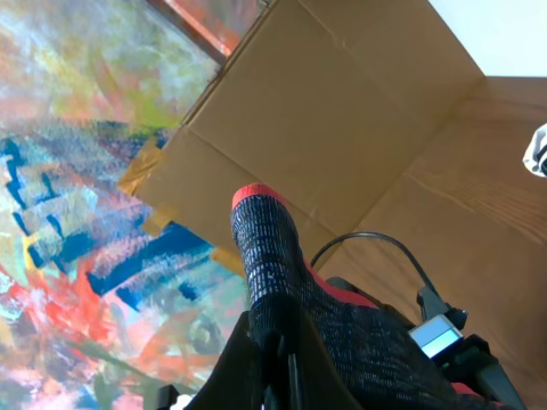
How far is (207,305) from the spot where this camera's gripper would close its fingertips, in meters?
1.03

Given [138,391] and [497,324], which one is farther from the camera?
[138,391]

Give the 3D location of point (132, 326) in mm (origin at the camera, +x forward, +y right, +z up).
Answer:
(1038, -394, -340)

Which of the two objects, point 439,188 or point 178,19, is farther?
point 439,188

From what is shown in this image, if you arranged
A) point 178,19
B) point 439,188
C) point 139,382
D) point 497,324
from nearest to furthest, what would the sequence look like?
point 497,324 < point 178,19 < point 439,188 < point 139,382

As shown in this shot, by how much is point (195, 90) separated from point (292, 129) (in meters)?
0.26

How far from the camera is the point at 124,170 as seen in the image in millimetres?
909

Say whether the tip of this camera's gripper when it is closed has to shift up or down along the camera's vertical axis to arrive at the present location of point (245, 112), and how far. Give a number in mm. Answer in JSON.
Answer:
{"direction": "up", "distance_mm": 263}

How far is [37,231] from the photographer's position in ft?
2.97

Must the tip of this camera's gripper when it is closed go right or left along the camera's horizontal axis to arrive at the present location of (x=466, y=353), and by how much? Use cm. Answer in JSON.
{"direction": "right", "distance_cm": 17.3}

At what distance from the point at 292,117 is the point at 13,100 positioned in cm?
63.5

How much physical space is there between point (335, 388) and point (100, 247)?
100.0cm

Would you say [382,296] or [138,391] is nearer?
[382,296]

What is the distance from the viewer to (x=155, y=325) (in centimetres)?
105.3

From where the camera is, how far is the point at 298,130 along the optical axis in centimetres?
95.5

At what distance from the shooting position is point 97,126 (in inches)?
34.09

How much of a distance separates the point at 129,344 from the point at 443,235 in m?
0.89

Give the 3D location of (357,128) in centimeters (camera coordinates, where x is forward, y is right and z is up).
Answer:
(98.9, 22.5, 20.7)

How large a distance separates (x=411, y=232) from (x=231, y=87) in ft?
1.83

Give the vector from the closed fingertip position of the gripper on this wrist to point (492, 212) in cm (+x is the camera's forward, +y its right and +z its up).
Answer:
(64.6, 44.5, 2.0)

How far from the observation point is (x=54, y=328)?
3.241 ft

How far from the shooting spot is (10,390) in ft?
3.33

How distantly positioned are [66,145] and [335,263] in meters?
0.75

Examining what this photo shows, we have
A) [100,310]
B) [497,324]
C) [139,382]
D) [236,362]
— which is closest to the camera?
[236,362]

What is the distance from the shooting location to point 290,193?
1009mm

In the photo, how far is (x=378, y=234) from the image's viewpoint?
3.035 ft

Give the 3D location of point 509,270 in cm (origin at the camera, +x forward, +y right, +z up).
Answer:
(64.6, 41.9, -11.6)
